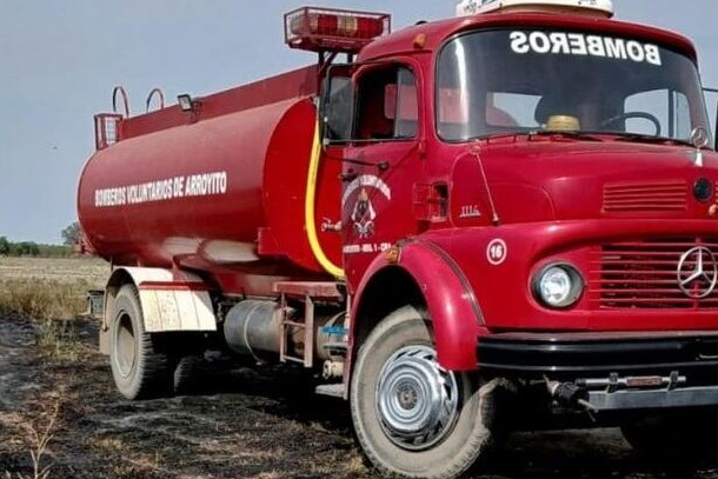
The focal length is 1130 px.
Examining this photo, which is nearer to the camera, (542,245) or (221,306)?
(542,245)

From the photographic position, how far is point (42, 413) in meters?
9.20

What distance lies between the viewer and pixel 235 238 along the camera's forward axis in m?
9.10

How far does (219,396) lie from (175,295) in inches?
46.0

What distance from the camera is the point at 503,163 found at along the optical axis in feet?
20.8

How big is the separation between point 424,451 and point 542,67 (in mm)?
2406

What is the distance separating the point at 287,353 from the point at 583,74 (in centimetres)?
320

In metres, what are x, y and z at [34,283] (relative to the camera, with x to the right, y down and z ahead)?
(-6.49, 0.87, 22.58)

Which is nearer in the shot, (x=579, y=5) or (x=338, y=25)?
(x=579, y=5)

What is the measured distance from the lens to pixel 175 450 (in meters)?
7.81

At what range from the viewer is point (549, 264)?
5950mm

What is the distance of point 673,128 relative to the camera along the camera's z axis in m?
7.15

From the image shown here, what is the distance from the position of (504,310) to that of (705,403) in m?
1.17

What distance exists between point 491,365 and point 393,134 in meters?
2.05

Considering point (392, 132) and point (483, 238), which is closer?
point (483, 238)

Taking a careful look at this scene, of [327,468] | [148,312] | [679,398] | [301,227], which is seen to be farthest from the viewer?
[148,312]

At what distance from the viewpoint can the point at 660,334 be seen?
587 centimetres

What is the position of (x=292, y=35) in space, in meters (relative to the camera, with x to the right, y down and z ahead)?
(-0.51, -1.55, 8.73)

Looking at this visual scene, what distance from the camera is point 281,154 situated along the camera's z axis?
8538mm

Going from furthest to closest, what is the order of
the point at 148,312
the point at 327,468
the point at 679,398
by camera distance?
the point at 148,312 → the point at 327,468 → the point at 679,398

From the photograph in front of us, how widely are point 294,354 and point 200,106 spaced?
3049 mm

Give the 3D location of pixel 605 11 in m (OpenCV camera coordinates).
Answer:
(1.59, -1.47, 7.42)

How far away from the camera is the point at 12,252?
74105mm
